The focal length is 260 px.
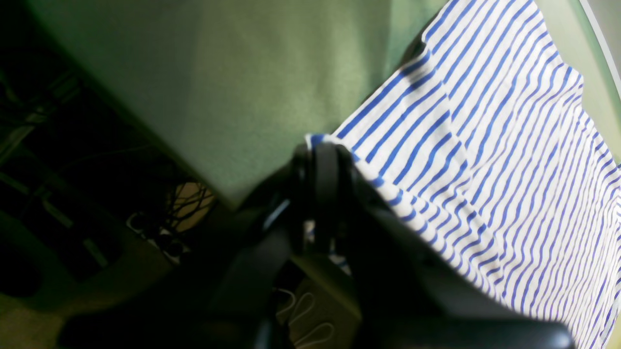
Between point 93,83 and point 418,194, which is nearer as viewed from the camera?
point 93,83

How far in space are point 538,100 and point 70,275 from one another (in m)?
1.198

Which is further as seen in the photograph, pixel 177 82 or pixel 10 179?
pixel 10 179

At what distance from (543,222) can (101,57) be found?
1.692 feet

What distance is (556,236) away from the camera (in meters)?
0.377

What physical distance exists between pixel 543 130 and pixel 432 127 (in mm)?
222

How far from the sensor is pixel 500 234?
0.321 meters

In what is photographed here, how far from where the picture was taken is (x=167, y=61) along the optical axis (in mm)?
183

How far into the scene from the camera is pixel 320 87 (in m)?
0.232

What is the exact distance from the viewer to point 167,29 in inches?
7.28

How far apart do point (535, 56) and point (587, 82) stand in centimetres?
17.4

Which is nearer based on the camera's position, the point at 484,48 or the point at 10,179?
the point at 484,48

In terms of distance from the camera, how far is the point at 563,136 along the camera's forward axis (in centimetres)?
39.6

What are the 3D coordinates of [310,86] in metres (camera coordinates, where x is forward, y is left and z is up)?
(0.228, 0.004, 0.079)

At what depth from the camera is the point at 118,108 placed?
0.172 meters

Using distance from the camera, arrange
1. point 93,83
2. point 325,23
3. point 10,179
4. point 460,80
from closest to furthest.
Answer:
point 93,83, point 325,23, point 460,80, point 10,179

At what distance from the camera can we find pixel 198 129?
0.188m

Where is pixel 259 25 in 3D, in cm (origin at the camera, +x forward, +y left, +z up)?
(21.4, 4.5, 12.4)

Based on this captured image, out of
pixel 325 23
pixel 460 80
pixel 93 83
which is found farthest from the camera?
pixel 460 80

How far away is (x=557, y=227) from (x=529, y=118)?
6.54 inches

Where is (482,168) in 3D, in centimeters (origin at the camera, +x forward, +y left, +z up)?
(31.3, -19.9, 1.0)

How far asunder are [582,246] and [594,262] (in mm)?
52

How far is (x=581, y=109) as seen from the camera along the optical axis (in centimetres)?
42.6
